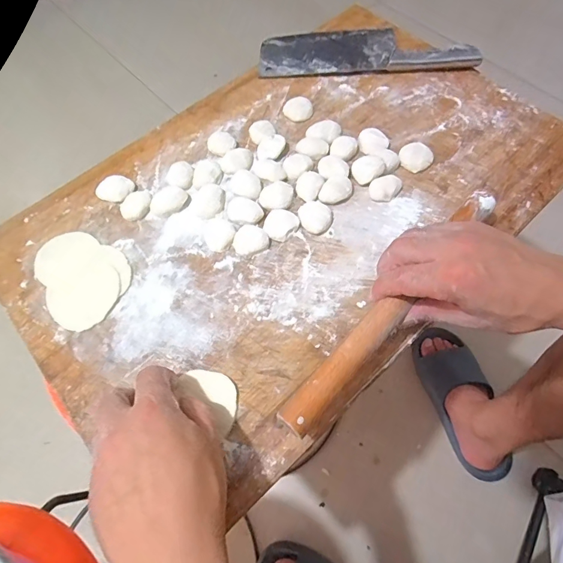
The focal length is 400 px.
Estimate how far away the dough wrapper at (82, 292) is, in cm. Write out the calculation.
Endpoints: (52, 317), (118, 273)
Actual size ≈ 7.8 cm
Size in pixels = √((118 − 52)² + (317 − 273)²) = 79 px
Distance from the camera = focal length × actual size ÷ size in pixels = 400 × 7.8 ÷ 79 = 39.5 cm
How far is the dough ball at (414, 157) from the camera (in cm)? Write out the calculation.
Endpoints: (398, 157), (433, 157)
Actual size ≈ 4.0 cm
Size in pixels = 433 − 398 = 35 px
Distance from the camera = focal length × actual size ÷ size in pixels = 400 × 4.0 ÷ 35 = 45.7 cm
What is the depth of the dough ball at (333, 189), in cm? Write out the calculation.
Endpoints: (319, 190), (353, 190)
Actual size ≈ 3.6 cm
Size in pixels = 353 − 319 = 34 px
Distance from the camera = focal length × actual size ÷ size in pixels = 400 × 3.6 ÷ 34 = 42.4 cm
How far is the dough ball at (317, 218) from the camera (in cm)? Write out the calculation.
Endpoints: (298, 215), (332, 215)
Actual size ≈ 3.6 cm
Size in pixels = 332 − 298 = 34 px
Distance from the camera = focal length × actual size ÷ size in pixels = 400 × 3.6 ÷ 34 = 42.4 cm
